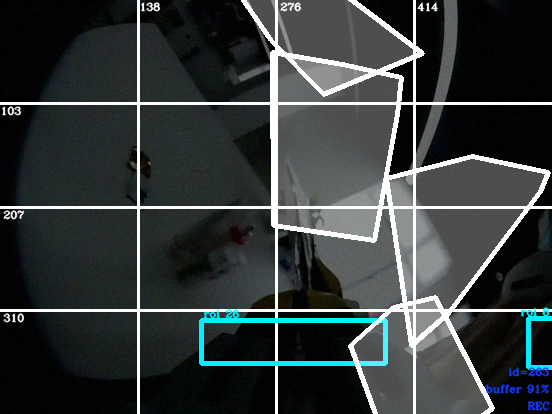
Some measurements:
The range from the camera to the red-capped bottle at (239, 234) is 0.30 m.
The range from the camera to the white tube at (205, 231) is 0.26 m.
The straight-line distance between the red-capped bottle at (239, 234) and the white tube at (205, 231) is 0.06 m.
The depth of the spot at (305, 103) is 2.63 m.
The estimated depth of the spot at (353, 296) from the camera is 2.03 m.
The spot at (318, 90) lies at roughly 2.44 m from the camera.
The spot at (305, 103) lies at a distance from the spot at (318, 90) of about 0.33 m.
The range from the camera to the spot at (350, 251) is 2.26 m.
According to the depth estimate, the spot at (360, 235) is 2.31 m from the camera.
